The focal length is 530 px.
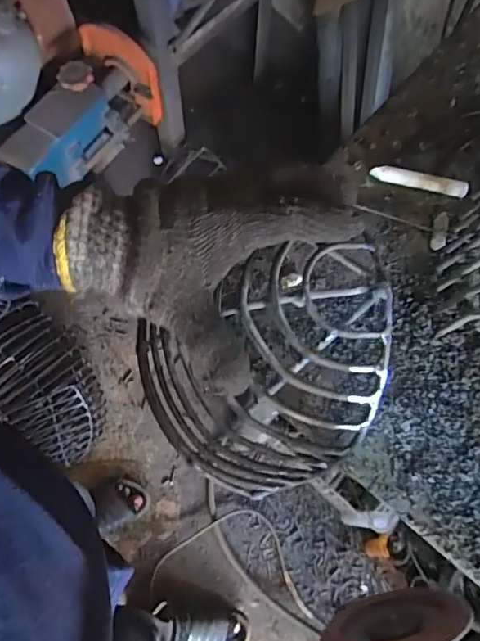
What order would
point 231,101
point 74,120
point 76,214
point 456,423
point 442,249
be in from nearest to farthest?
1. point 76,214
2. point 456,423
3. point 442,249
4. point 74,120
5. point 231,101

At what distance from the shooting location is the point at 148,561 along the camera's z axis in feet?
3.745

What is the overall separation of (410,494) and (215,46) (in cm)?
145.8

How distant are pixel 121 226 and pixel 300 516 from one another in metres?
1.027

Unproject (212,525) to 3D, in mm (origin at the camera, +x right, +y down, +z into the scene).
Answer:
(-62, 455, 1168)

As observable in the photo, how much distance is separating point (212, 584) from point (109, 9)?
4.347 ft

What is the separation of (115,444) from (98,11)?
102.1 centimetres

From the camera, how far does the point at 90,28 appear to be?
3.550ft

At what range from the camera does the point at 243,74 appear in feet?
5.100

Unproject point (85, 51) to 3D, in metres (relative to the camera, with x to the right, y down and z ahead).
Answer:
(-0.334, -0.579, 1.125)

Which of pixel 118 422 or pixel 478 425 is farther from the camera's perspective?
pixel 118 422

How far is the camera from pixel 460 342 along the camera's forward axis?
0.389 metres

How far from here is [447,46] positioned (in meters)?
0.480

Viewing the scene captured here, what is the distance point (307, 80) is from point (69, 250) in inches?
54.91

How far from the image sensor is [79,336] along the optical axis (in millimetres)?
1310

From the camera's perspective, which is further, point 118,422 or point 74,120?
point 118,422

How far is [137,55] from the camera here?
1094 millimetres

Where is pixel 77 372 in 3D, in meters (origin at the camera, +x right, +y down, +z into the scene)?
(-0.359, 0.115, 1.150)

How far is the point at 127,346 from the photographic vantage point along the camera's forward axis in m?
1.322

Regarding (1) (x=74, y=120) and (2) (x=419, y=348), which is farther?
(1) (x=74, y=120)

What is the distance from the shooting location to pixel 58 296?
1.385 m

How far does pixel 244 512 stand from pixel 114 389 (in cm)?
42.0

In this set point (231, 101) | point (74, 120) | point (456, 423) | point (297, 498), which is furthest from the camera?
point (231, 101)
